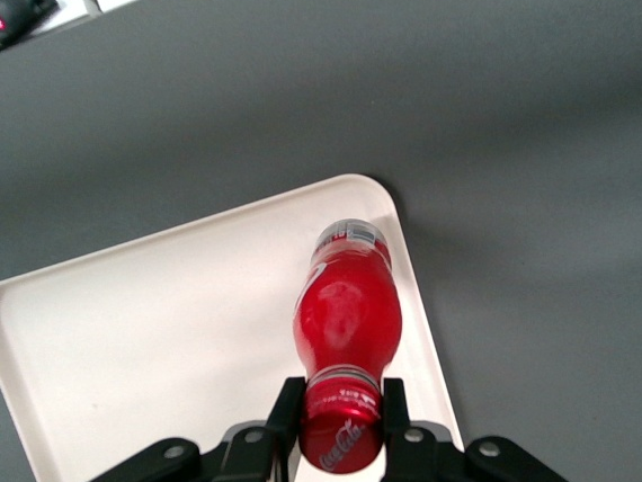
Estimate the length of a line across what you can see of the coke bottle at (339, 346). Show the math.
Physical span: about 4.3 cm
Edges: (296, 346), (398, 346)
Apparent span = 398 - 296 = 102 px
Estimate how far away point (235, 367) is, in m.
0.36
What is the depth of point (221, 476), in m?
0.09
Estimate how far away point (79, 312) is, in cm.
37.0
